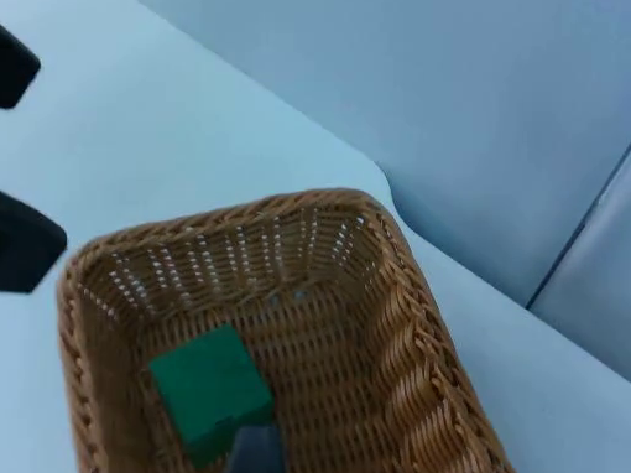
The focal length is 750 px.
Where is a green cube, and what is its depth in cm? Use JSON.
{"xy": [214, 391], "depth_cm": 37.8}
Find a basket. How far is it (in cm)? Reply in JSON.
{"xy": [392, 448], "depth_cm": 41.4}
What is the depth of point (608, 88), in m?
0.358
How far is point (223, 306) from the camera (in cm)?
45.7
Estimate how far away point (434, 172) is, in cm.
48.9
